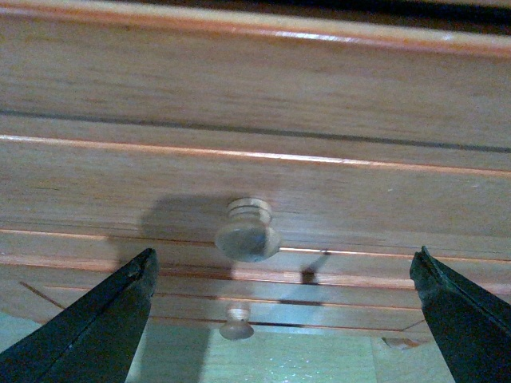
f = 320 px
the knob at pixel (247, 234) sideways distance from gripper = left 1.1 cm
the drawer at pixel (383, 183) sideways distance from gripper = right 2.8 cm
